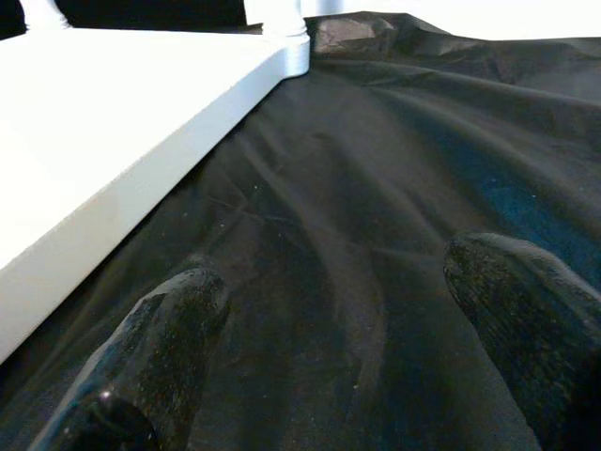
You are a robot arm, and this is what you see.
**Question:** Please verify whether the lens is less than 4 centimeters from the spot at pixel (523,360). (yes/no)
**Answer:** no

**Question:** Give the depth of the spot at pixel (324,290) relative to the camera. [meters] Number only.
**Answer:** 0.182

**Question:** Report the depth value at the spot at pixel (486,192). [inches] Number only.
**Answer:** 9.3

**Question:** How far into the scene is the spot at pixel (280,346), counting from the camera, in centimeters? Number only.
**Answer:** 16.1

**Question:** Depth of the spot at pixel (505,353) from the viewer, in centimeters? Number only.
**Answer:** 7.5

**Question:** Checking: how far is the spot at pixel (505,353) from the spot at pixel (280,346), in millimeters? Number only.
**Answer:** 103

